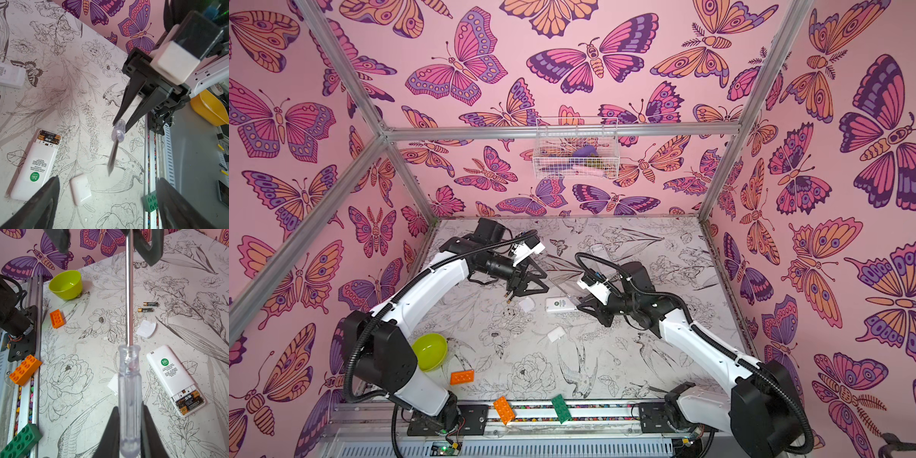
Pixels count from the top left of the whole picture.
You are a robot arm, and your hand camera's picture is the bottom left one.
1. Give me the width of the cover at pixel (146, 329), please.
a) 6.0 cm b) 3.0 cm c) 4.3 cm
c
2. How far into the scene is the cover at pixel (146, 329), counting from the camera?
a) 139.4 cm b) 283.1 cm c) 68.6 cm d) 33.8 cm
d
